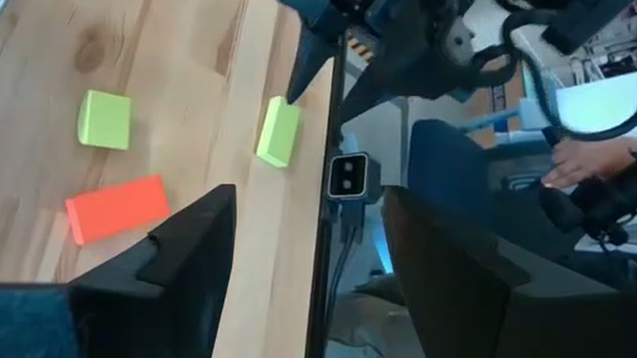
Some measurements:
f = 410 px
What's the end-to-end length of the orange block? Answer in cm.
Approximately 6.1 centimeters.

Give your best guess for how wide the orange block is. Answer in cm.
Approximately 3.0 centimeters.

